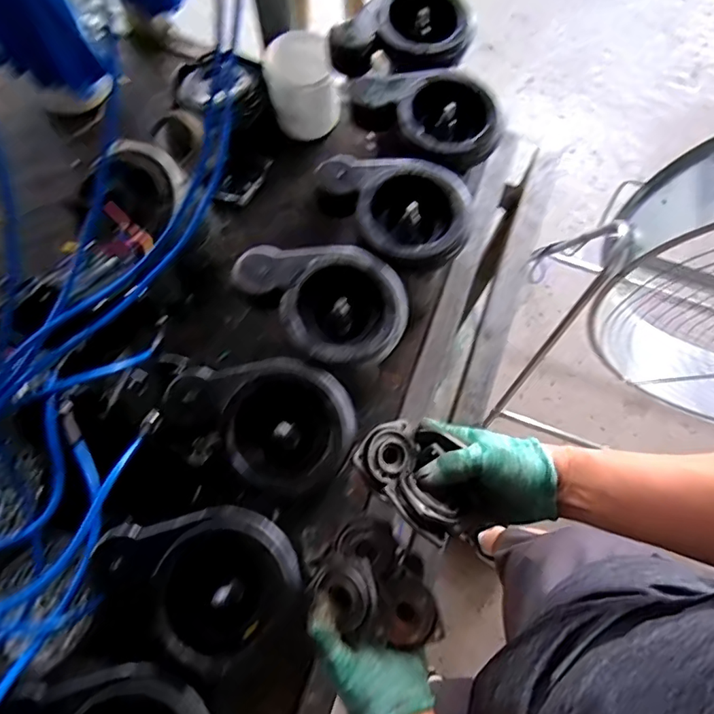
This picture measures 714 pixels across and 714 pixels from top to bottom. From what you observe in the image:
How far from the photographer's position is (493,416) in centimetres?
121.6

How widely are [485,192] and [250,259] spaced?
1.281ft

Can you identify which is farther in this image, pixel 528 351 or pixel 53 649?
pixel 528 351

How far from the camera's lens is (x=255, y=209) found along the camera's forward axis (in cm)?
71.4

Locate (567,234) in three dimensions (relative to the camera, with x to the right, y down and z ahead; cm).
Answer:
(66.7, -38.7, 158.5)

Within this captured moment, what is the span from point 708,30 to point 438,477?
2.212 m

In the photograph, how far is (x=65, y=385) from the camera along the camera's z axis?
1.609 feet

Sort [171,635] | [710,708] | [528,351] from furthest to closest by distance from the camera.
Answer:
[528,351] → [171,635] → [710,708]

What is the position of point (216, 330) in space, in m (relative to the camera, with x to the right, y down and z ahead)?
(-0.179, -0.034, 0.636)

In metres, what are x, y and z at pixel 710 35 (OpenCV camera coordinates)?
(1.264, -1.147, 1.786)

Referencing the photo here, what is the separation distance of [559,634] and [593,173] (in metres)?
1.615

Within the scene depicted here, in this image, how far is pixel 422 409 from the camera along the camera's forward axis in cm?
63.4

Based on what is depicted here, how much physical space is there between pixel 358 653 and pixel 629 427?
1.267 metres

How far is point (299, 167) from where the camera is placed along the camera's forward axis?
73.7 cm

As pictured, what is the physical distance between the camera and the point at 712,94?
168.9 centimetres

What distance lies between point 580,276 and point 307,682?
120.3 centimetres

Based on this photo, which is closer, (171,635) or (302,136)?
(171,635)

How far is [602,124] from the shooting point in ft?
5.583

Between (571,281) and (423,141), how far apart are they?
1028 millimetres

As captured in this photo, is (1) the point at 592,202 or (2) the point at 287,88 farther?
(1) the point at 592,202

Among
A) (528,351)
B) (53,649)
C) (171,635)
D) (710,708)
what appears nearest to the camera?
(710,708)

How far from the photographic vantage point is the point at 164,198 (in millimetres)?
573

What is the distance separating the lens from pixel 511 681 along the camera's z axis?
1.375 feet
